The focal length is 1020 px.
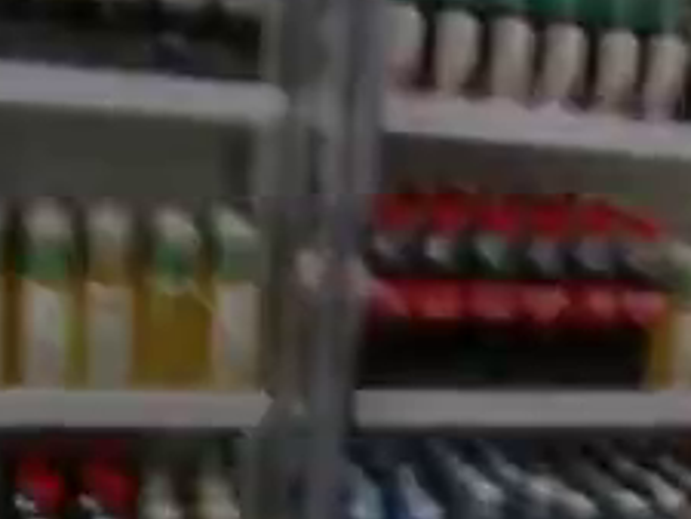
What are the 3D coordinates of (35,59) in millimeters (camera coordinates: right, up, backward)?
(-350, 224, -1164)

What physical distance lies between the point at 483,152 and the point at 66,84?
0.693 m

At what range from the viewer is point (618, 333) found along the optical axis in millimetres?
1358

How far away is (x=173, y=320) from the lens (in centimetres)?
120.1

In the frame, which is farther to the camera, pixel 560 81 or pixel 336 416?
pixel 560 81

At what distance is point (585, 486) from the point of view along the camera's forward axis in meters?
1.448

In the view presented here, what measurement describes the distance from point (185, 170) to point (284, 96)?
13.08 inches

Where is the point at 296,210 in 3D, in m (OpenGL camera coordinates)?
(-0.055, 0.055, -1.168)

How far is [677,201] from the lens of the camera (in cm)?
172.8

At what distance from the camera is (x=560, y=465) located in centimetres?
151.1

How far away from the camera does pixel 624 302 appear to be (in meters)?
1.345

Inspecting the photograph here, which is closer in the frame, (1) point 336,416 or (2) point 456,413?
(1) point 336,416

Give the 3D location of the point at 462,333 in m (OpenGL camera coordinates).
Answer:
(0.151, -0.096, -1.302)

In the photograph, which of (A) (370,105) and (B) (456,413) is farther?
(B) (456,413)

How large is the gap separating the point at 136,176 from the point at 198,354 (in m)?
0.362

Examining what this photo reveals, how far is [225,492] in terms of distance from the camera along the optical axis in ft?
4.234

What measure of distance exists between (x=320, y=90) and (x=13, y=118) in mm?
518

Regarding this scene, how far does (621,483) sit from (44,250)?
89.7 centimetres

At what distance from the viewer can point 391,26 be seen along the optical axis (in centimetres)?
123.6

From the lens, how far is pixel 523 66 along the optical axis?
50.98 inches

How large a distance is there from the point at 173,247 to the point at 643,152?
621mm
